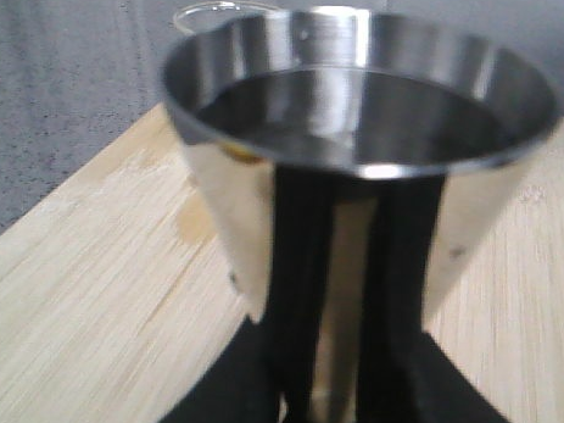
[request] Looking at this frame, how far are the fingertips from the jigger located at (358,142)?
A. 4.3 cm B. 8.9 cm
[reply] A.
